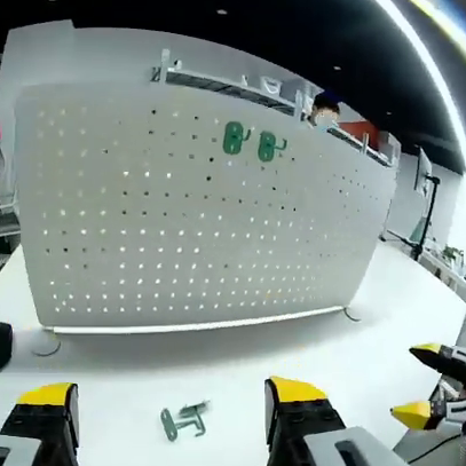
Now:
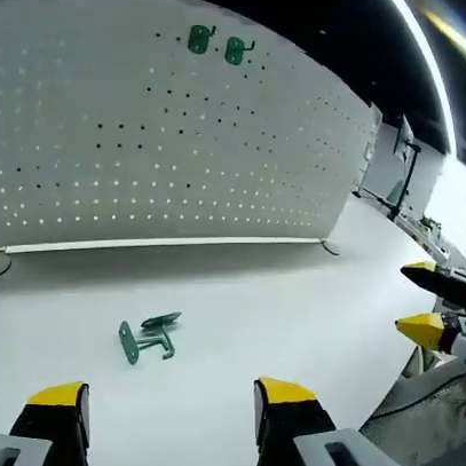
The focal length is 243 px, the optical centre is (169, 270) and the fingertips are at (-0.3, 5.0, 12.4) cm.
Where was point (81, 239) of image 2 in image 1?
[125, 325]
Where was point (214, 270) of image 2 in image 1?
[245, 352]
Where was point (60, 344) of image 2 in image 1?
[110, 423]
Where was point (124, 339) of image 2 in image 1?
[164, 422]
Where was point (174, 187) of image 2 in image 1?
[209, 280]
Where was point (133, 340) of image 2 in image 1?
[172, 423]
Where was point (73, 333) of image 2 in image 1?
[122, 415]
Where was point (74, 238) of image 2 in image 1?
[119, 323]
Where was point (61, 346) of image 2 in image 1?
[111, 425]
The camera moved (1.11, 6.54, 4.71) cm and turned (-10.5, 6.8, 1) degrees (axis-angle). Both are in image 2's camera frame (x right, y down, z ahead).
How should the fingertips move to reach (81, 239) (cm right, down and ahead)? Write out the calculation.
Match in image 1: (125, 325)
Lens distortion: too large to triangulate
Estimated depth ≈ 33.9 cm
Right of the camera ≈ -12.9 cm
Down from the camera ≈ -4.5 cm
Offset = (right, down, depth) - fingertips = (-12.9, -4.5, 33.9) - (-0.3, 5.0, 12.4) = (-12.6, -9.5, 21.5) cm
Would the fingertips close on that exact spot? no
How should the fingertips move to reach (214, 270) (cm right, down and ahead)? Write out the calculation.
Match in image 1: (245, 352)
Lens distortion: too large to triangulate
Estimated depth ≈ 35.6 cm
Right of the camera = (x - centre x) * depth / focal length = (214 - 169) * 35.6 / 243 = 6.6 cm
Down from the camera = (y - centre y) * depth / focal length = (270 - 270) * 35.6 / 243 = 0.0 cm
Offset = (right, down, depth) - fingertips = (6.6, 0.0, 35.6) - (-0.3, 5.0, 12.4) = (6.9, -5.0, 23.2) cm
Would the fingertips close on that exact spot? no
